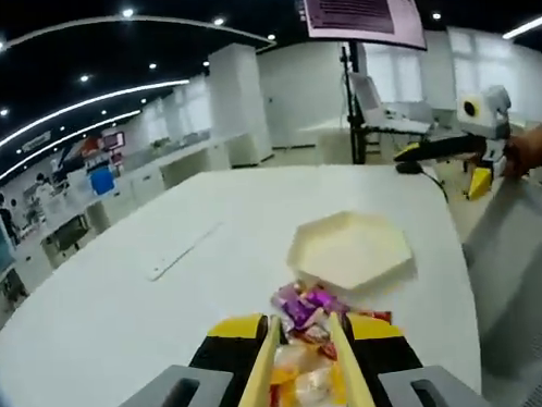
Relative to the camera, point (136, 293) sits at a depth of 1.3 ft.
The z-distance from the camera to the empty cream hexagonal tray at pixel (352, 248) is 1.3 ft.
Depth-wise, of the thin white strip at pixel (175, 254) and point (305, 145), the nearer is the thin white strip at pixel (175, 254).
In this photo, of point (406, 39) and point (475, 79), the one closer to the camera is point (406, 39).
